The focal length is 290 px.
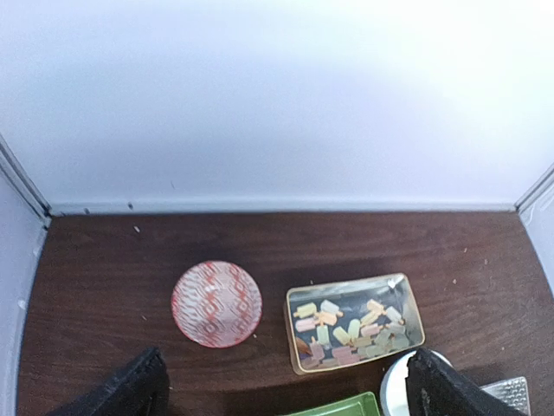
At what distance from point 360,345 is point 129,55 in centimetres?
50.3

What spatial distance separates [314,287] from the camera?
0.400 meters

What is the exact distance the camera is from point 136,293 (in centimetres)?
40.0

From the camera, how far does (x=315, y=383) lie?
36.2 centimetres

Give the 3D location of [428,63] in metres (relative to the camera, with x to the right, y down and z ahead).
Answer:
(0.197, -0.208, 0.327)

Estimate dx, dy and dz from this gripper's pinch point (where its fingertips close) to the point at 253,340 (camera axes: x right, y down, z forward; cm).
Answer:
(-4.6, 12.2, 29.5)

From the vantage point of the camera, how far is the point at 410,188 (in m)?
0.545

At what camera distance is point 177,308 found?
0.354 meters

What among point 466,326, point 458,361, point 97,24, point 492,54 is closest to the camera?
point 97,24

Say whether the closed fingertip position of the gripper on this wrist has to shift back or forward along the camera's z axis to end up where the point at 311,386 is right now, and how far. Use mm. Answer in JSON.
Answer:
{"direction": "forward", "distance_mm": 265}

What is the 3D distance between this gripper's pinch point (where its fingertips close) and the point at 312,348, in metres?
0.327

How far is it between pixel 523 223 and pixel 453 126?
422mm

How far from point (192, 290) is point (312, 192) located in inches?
10.71

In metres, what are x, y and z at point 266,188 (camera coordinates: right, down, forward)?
(-0.032, -0.049, 0.510)

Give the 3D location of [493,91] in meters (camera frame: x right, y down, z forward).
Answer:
(0.340, -0.203, 0.359)

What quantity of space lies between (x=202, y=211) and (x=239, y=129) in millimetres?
171

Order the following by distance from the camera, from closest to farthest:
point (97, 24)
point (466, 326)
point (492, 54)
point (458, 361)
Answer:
point (97, 24) → point (492, 54) → point (458, 361) → point (466, 326)

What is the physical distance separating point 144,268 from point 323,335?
0.970ft

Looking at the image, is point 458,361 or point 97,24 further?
point 458,361

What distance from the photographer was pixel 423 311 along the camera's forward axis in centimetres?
43.8

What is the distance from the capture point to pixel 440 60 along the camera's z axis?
32.1cm

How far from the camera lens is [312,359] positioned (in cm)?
37.8

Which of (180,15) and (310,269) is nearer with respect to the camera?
(180,15)

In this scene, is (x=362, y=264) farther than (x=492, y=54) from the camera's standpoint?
Yes

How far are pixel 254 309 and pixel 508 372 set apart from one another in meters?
0.485

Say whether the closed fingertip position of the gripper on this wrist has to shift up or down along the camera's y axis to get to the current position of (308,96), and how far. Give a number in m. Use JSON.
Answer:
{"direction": "up", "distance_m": 0.213}

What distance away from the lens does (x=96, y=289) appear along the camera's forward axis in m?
0.391
